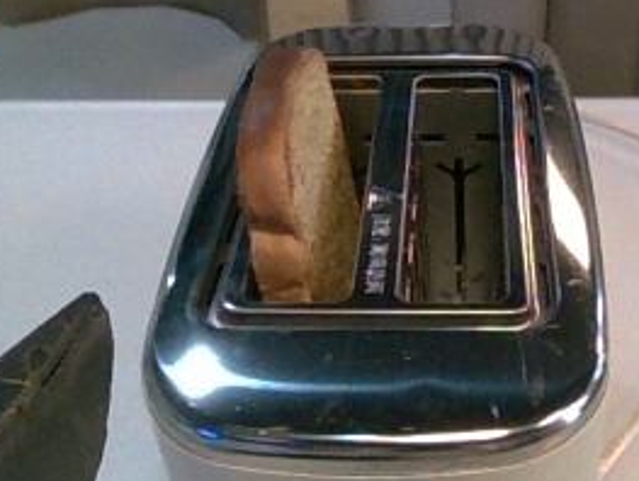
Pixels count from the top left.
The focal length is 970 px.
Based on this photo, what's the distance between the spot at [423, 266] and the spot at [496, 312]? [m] They're about 0.091 meters apart.
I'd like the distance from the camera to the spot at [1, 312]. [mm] About 622 millimeters.
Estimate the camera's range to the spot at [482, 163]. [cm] Roughly 45.1 centimeters from the viewpoint.
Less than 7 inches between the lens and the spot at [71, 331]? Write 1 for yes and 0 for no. 1
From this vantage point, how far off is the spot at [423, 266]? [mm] Estimated at 399 millimeters.
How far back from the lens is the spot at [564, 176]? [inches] The spot at [564, 176] sits about 14.3 inches away.
